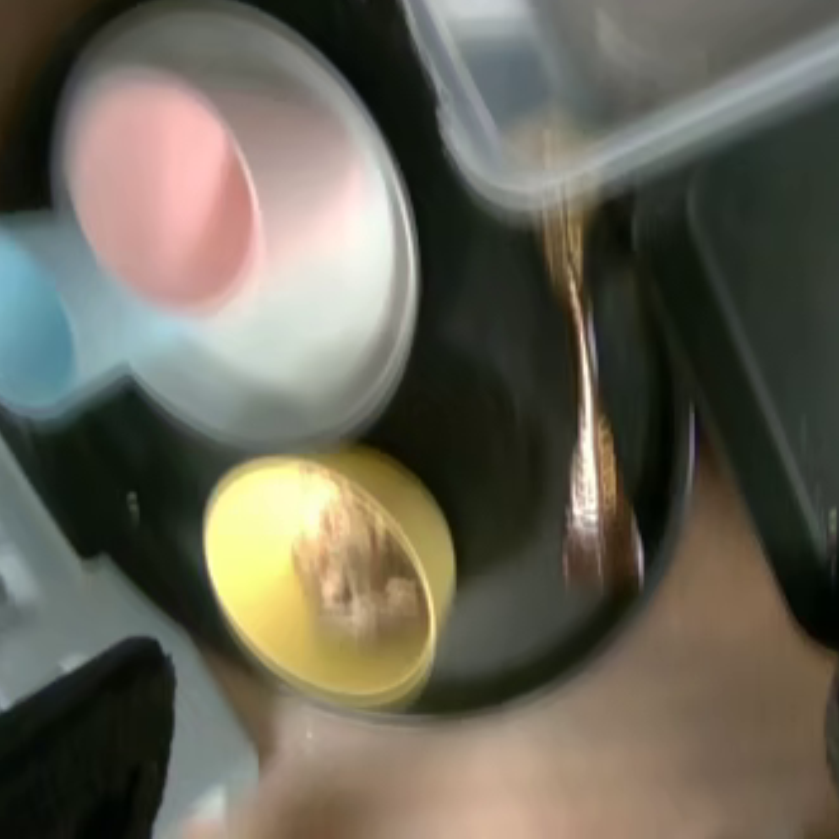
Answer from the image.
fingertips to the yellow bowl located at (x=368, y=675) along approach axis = 0.23 metres
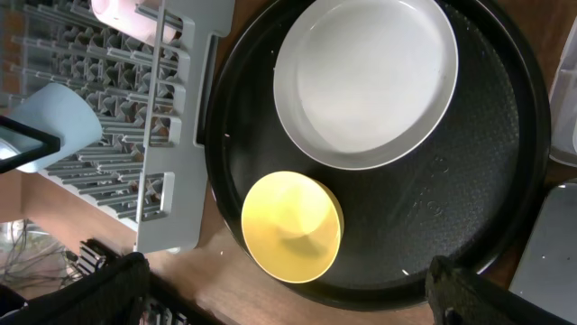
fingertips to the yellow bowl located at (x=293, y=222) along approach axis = 0.22 metres
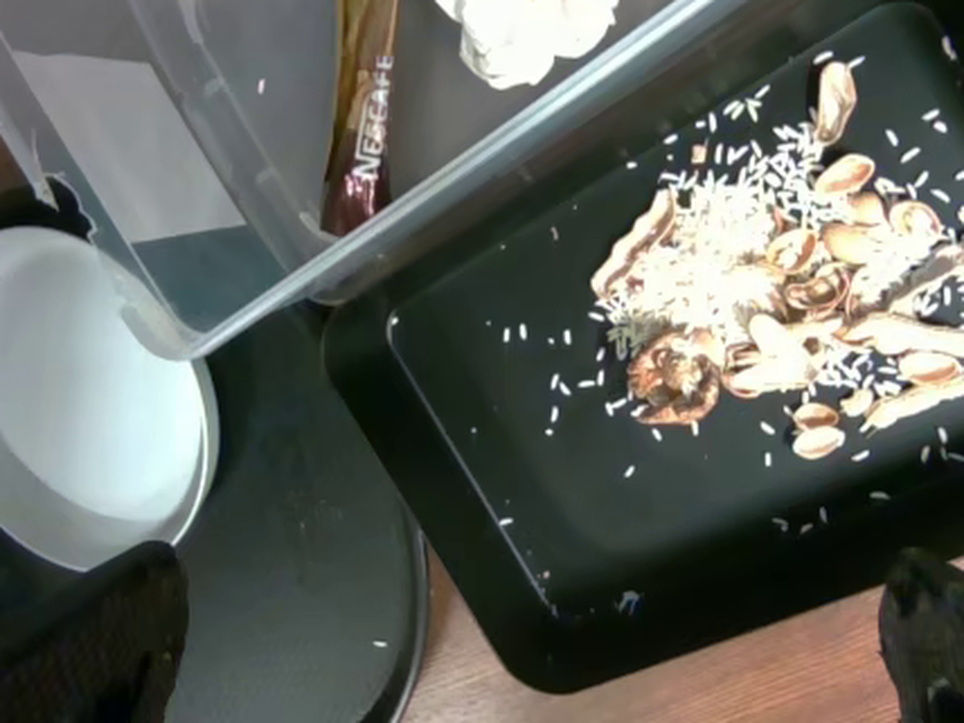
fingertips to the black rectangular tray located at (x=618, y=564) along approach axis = 0.18 metres
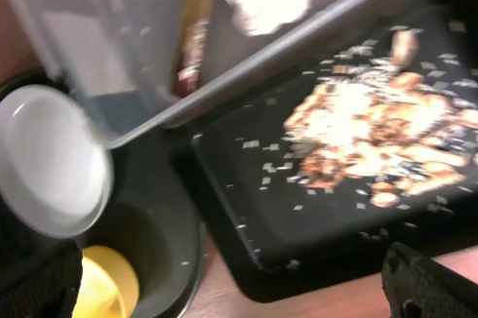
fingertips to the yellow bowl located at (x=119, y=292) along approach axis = 0.18 metres
